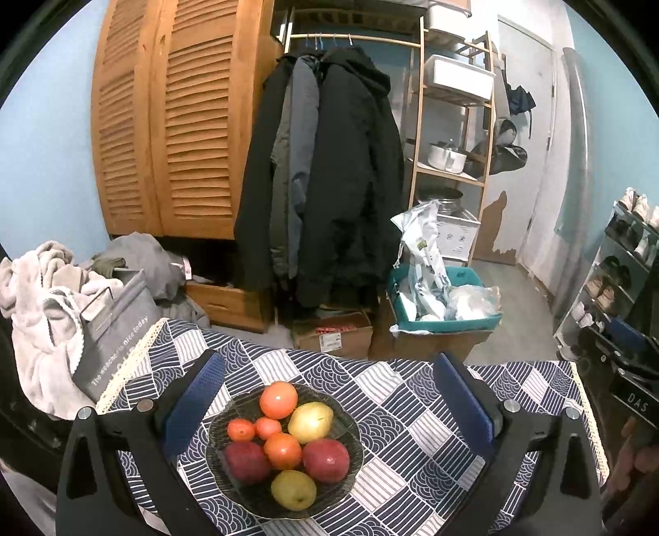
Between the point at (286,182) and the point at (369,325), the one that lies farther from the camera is the point at (369,325).
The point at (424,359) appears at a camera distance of 731 millimeters.
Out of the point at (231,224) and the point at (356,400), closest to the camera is the point at (356,400).
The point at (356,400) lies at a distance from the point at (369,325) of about 468 millimeters.
